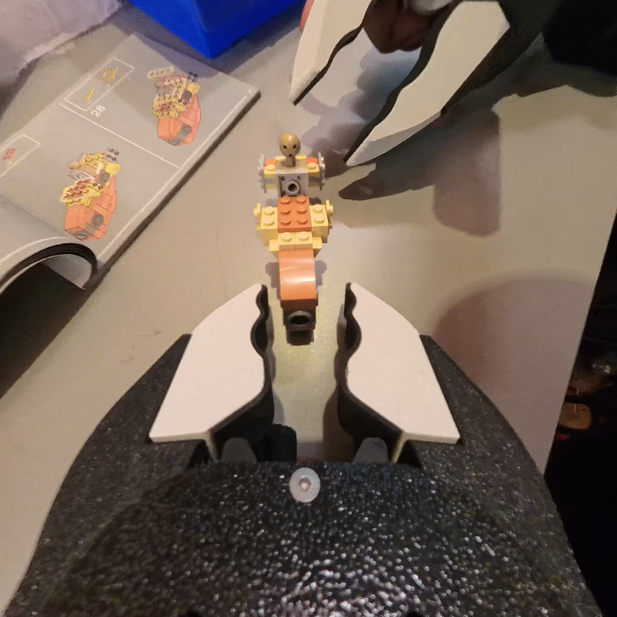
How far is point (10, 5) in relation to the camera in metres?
0.189

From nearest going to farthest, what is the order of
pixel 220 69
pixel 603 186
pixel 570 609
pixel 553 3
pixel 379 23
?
pixel 570 609, pixel 553 3, pixel 379 23, pixel 603 186, pixel 220 69

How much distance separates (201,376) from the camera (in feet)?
0.249

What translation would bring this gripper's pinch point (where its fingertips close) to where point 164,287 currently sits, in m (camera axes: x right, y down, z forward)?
(-0.090, -0.002, 0.020)

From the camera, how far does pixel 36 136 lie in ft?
0.619

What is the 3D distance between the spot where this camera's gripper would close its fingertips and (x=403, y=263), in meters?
0.072

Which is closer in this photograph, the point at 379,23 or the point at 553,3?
the point at 553,3

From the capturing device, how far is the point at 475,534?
0.043 m

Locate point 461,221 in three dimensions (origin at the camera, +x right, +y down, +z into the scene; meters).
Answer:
(0.107, -0.061, 0.181)

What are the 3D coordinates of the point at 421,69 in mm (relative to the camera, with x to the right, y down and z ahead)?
(58, -123, 133)

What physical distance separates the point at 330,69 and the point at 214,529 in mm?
297

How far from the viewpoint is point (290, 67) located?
218 millimetres

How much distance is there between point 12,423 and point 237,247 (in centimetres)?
15.5

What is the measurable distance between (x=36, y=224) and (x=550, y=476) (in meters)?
0.343

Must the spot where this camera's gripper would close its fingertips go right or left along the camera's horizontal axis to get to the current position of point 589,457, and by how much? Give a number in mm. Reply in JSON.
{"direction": "right", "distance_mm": 175}

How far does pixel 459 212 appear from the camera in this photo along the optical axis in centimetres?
18.2

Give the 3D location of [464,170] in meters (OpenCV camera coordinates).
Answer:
(0.116, -0.103, 0.192)

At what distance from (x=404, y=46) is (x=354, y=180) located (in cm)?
8.7

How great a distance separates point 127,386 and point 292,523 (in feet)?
0.466

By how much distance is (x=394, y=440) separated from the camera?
2.47 inches

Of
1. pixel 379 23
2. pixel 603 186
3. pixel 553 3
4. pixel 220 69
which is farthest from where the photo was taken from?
pixel 220 69

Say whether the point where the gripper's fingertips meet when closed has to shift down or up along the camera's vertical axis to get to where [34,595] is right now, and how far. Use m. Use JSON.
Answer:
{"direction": "down", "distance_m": 0.055}

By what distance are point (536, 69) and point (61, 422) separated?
433 millimetres

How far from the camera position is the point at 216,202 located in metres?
0.181

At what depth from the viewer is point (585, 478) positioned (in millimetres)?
157

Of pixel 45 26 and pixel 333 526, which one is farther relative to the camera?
pixel 45 26
